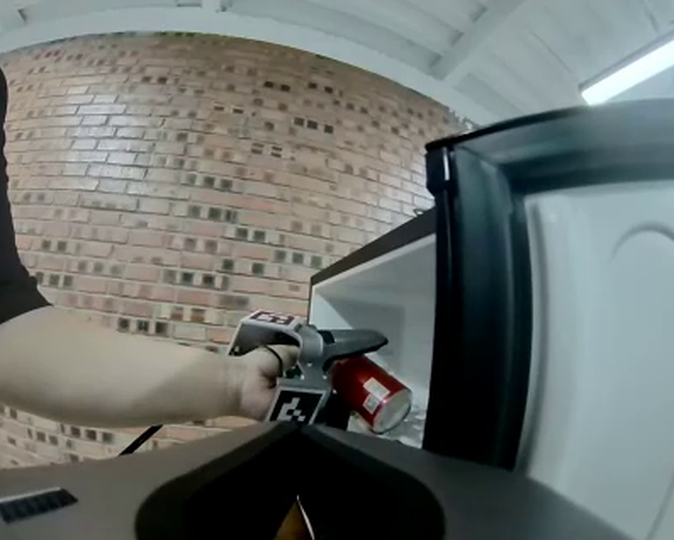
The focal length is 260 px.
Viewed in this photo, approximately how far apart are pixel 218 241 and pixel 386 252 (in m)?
0.75

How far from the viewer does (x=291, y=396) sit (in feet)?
0.68

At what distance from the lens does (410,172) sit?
1.23 m

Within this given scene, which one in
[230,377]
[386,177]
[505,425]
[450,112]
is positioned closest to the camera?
[505,425]

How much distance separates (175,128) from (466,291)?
117.1 cm

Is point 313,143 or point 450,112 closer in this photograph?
point 313,143

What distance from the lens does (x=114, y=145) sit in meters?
0.74

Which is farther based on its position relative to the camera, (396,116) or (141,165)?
(396,116)

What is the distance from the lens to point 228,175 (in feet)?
2.94

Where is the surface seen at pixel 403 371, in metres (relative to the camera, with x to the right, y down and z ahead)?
(0.143, 0.211, 0.511)

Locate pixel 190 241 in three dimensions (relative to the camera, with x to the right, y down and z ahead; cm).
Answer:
(-51.1, -10.7, 81.3)

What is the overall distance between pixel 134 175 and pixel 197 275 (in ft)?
1.54

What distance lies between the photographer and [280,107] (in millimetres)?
1027

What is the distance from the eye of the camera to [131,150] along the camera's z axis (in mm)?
768

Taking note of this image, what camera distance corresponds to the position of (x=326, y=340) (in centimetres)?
29.2

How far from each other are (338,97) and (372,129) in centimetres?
23.2

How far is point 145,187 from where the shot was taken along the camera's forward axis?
0.78 meters

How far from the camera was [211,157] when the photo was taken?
34.75 inches

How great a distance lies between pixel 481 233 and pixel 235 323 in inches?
33.85

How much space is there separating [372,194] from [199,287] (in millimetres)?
808

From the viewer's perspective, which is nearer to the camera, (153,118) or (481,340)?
(481,340)

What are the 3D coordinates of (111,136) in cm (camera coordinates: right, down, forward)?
(-87.8, -56.4, 74.0)

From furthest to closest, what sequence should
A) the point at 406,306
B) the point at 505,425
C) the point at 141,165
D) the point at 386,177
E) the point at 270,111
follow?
the point at 386,177
the point at 270,111
the point at 141,165
the point at 406,306
the point at 505,425
